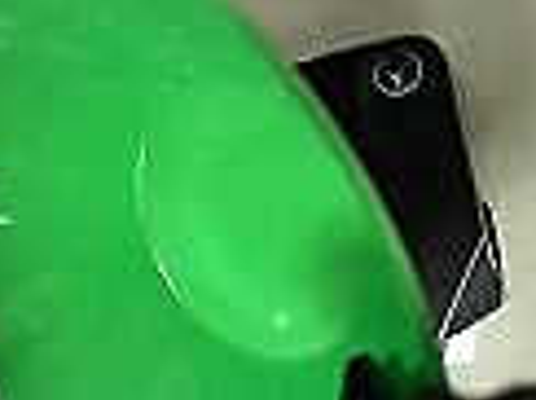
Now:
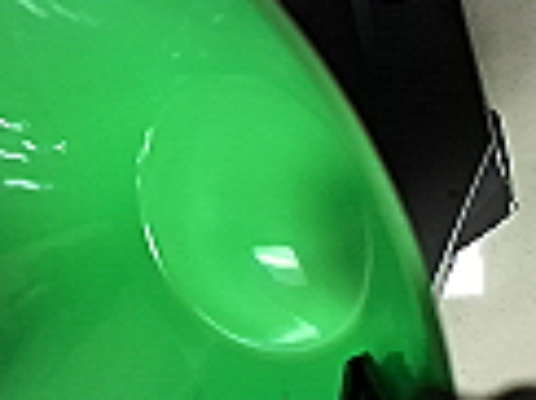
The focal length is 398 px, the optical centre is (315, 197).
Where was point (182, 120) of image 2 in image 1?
[193, 227]
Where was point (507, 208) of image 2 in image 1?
[498, 300]
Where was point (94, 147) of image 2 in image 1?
[108, 242]
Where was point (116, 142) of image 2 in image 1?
[129, 239]
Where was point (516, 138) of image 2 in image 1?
[507, 226]
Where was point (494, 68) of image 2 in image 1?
[487, 158]
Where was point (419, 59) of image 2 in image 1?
[416, 152]
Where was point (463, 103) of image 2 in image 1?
[456, 197]
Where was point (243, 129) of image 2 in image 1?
[249, 242]
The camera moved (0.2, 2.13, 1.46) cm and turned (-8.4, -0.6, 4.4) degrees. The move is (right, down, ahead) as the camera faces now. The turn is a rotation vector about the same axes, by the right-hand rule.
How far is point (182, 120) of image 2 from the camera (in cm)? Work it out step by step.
In image 1: (193, 227)
Lens distortion: small
Without the rotation = (193, 227) rotated by (8.4, 0.6, -4.4) degrees = (198, 178)
Shift in y = 178 - 120 = 58 px
Pixels from centre = 178 - 197 = -19 px
Depth = (focal length * move down - pixels from centre * move ahead) / shift = (398 * 2.13 - (-19) * 1.46) / 58 = (847.74 - (-27.74)) / 58 = 875.48 / 58 = 15.1 cm
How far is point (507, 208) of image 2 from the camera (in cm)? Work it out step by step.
In image 1: (498, 300)
Lens distortion: small
Without the rotation = (498, 300) rotated by (8.4, 0.6, -4.4) degrees = (504, 226)
Shift in y = 226 - 208 = 18 px
Pixels from centre = 226 - 197 = 29 px
Depth = (focal length * move down - pixels from centre * move ahead) / shift = (398 * 2.13 - 29 * 1.46) / 18 = (847.74 - 42.34) / 18 = 805.4 / 18 = 44.7 cm
